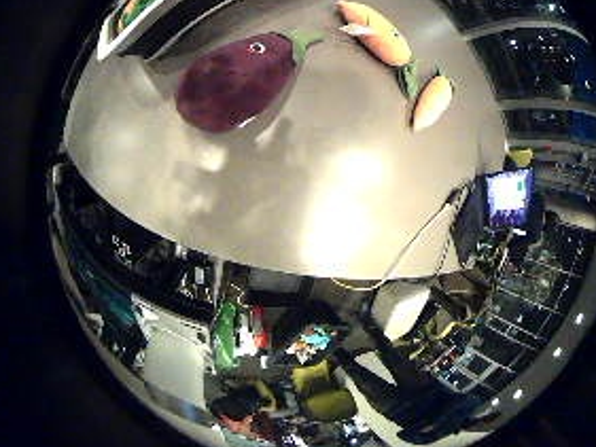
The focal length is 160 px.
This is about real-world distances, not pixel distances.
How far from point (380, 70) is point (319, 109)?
0.15 m

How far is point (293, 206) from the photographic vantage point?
0.746 feet

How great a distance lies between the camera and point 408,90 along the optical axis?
0.17m

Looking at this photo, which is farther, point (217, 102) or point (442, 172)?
point (442, 172)

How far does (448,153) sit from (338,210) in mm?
345

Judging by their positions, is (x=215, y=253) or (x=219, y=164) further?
(x=215, y=253)

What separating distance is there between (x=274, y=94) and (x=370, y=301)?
163.5cm

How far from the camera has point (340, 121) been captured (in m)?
0.19

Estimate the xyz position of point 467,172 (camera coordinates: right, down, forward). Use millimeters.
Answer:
(533, -132, 304)

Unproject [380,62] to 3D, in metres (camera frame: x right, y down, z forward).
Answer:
(0.131, -0.278, 0.159)

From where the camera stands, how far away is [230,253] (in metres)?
0.23

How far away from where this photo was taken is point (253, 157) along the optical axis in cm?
19.4

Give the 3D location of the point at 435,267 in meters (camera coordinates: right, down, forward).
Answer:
(0.429, 0.174, 0.399)

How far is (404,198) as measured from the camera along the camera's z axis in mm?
267

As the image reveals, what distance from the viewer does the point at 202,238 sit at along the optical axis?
218 mm

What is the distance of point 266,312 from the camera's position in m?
1.17

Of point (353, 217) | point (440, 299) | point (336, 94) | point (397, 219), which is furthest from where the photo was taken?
point (440, 299)

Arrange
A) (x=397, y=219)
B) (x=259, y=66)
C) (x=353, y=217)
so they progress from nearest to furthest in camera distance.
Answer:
(x=259, y=66) < (x=353, y=217) < (x=397, y=219)

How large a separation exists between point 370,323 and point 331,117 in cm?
159.9

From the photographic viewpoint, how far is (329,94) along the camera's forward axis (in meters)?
0.18

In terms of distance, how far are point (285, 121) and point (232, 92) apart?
96 millimetres

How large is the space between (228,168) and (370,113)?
22.9 cm
